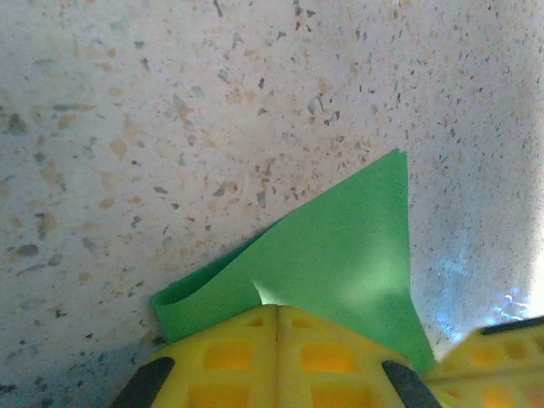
camera range to the paper located at x=340, y=246 - 4 inches
depth reading for the surface at x=283, y=193 - 3 inches
the surface at x=158, y=270 z distance from camera - 3 inches
